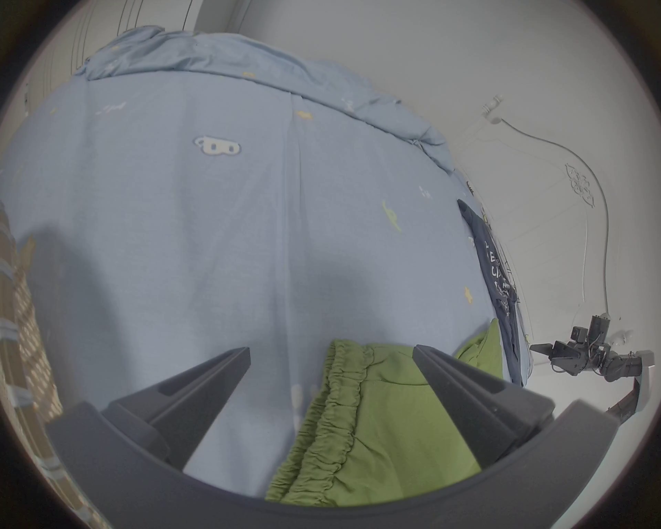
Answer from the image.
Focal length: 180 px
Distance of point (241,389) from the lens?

8.9 cm

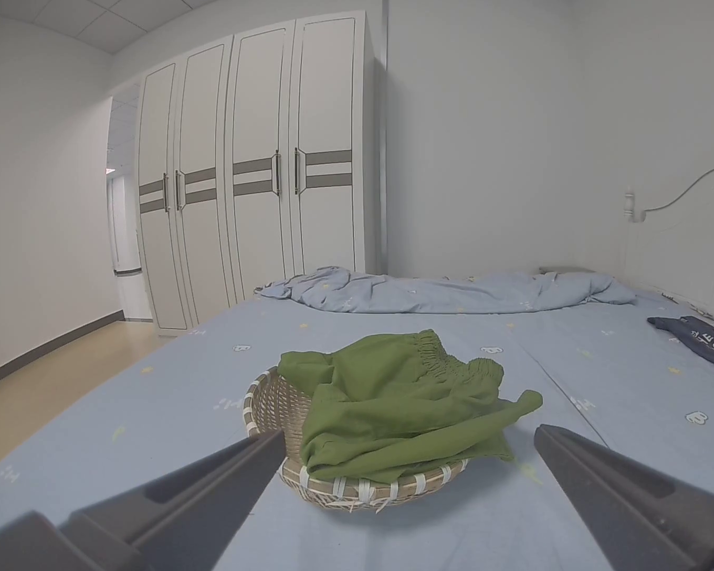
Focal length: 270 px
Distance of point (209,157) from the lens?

144.2 cm

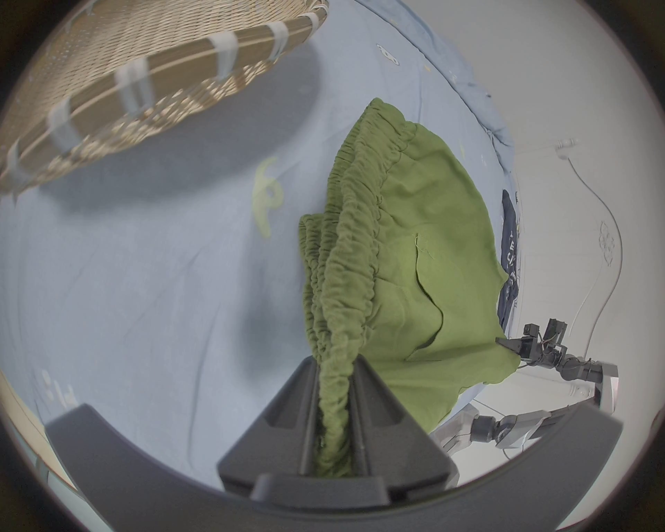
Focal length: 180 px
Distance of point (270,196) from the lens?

11.0 cm

